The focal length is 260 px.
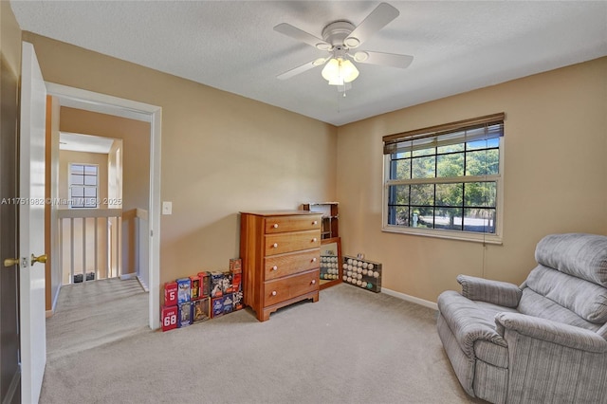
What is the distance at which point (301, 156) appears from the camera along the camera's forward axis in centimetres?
370

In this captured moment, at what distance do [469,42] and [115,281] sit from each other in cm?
505

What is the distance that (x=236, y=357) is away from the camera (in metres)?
2.03

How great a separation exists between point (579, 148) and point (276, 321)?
3129 millimetres

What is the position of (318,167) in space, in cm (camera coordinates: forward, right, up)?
(394, 23, 53)

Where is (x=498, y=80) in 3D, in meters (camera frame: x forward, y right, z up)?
(2.48, 1.89, 1.18)

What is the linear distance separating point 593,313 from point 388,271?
79.0 inches

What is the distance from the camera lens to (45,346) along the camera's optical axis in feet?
6.69

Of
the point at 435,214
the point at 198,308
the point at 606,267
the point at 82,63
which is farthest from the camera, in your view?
the point at 435,214

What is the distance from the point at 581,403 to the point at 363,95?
289 centimetres

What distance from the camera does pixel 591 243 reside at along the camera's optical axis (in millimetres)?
1743

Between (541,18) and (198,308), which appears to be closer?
(541,18)

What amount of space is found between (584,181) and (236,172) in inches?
128

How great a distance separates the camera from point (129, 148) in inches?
164

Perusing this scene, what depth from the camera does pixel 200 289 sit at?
264 cm

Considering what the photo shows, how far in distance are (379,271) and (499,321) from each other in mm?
1960

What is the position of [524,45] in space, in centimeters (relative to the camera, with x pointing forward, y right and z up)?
(191, 165, 117)

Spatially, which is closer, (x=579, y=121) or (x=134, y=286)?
(x=579, y=121)

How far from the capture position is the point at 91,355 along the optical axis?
2010 mm

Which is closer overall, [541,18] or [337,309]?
[541,18]

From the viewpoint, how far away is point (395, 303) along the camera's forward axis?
3.11 meters

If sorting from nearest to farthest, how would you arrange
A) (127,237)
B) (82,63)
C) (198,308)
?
(82,63) < (198,308) < (127,237)

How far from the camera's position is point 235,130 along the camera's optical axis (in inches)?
118
